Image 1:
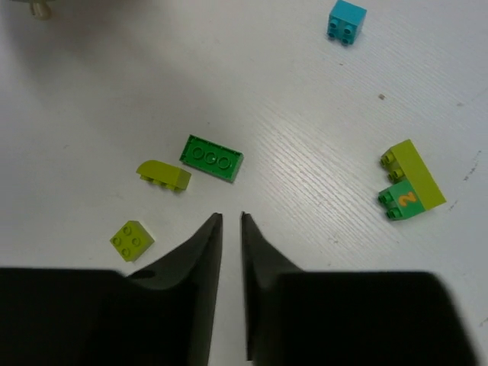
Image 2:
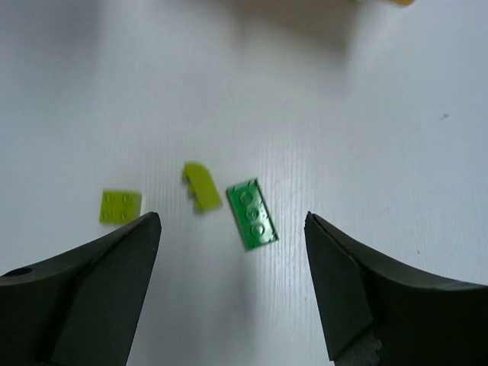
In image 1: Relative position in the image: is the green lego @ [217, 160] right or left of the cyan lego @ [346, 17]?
left
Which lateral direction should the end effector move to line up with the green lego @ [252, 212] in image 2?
right
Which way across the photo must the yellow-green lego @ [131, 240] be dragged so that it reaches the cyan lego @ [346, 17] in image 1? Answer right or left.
right
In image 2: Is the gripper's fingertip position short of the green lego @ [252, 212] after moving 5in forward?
no
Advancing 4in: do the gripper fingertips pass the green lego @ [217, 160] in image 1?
no
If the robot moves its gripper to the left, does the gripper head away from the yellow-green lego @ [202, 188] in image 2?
no
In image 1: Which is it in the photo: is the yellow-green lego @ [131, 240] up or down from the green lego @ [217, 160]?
down
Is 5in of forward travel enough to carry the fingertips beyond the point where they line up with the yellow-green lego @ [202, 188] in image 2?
yes
